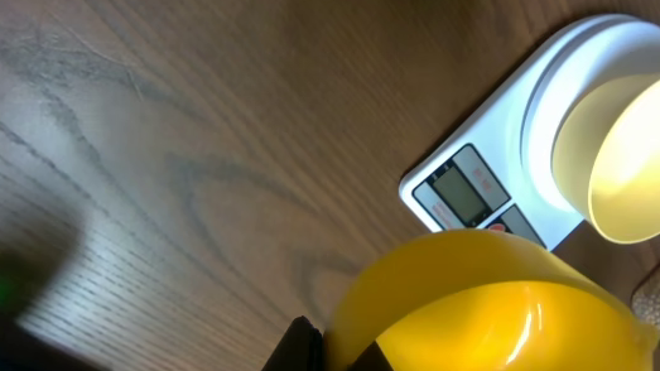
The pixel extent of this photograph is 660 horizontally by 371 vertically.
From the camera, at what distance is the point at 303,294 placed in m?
0.316

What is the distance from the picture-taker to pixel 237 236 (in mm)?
283

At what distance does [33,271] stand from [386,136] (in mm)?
243

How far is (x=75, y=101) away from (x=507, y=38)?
0.282 meters

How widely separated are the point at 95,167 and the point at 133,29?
0.082 meters

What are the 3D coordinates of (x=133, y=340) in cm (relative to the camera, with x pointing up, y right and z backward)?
(-11.0, -14.0, -28.6)

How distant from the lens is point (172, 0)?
22.4cm

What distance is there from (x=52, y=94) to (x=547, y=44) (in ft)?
1.027

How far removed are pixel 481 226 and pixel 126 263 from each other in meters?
0.260

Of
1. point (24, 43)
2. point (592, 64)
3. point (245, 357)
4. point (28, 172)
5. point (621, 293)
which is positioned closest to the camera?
point (24, 43)

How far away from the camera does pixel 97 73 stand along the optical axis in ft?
0.737

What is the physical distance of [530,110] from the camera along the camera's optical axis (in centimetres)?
28.7

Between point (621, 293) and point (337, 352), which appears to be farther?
point (621, 293)

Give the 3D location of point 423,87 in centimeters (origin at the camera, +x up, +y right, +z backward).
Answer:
(6.8, 6.5, -28.6)

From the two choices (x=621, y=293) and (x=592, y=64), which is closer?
(x=592, y=64)

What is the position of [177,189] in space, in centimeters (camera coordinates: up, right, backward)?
(-0.3, -9.7, -25.9)

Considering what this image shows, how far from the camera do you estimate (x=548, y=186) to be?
0.309 metres

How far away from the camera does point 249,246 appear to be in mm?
287

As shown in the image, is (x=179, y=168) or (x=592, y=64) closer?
(x=179, y=168)

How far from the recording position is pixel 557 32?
11.52 inches

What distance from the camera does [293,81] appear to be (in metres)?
0.258

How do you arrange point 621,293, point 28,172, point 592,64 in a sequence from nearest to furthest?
1. point 28,172
2. point 592,64
3. point 621,293

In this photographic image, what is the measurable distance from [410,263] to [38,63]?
0.227 meters
